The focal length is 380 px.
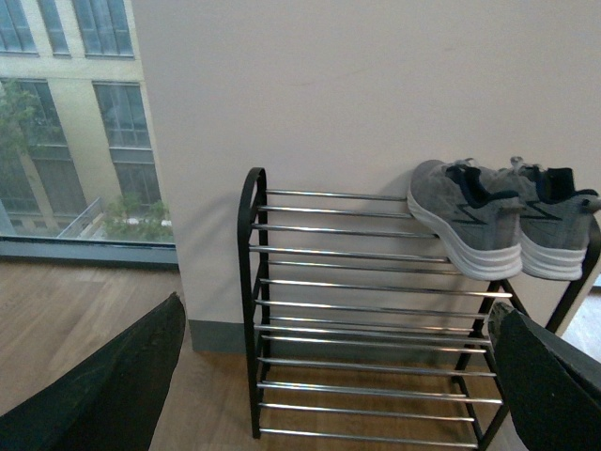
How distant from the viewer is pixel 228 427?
0.778 metres

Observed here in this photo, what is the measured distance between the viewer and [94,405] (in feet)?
0.208

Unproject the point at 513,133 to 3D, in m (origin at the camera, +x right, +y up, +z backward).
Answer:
(0.335, 0.153, -0.585)

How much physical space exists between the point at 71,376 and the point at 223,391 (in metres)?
0.855

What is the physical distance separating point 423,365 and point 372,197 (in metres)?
0.473

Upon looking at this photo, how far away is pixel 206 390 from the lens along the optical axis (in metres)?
0.846

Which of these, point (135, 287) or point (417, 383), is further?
point (135, 287)

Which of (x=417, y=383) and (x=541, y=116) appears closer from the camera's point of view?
(x=541, y=116)

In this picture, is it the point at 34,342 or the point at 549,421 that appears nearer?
the point at 549,421

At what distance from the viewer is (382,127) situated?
0.592 metres

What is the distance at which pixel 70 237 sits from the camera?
53.53 inches

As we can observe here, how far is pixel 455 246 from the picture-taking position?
48.1 centimetres

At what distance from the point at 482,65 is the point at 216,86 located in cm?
39.7

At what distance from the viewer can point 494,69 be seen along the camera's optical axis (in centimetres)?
54.1

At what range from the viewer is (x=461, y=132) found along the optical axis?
588mm

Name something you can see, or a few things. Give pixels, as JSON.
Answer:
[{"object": "rack", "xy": [251, 283]}]

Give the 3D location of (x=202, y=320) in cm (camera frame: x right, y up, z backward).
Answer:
(-22.7, -20.8, -86.7)

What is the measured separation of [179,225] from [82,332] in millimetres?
530
